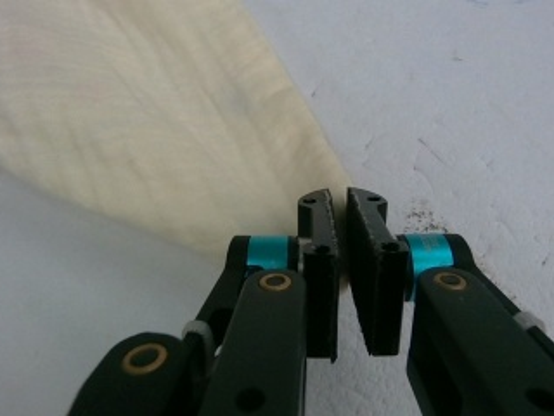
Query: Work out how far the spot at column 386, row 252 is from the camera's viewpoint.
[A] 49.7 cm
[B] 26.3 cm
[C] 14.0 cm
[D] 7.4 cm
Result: [D]
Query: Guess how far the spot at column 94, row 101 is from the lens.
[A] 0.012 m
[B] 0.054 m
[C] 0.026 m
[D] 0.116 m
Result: [D]
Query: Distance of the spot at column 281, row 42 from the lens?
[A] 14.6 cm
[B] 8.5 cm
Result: [A]
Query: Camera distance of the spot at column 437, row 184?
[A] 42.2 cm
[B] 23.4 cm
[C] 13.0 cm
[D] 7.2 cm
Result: [C]
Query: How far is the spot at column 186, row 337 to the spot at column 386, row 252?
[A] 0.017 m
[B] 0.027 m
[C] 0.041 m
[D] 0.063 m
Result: [C]
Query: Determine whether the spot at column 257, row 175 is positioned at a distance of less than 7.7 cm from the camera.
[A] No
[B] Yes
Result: [A]
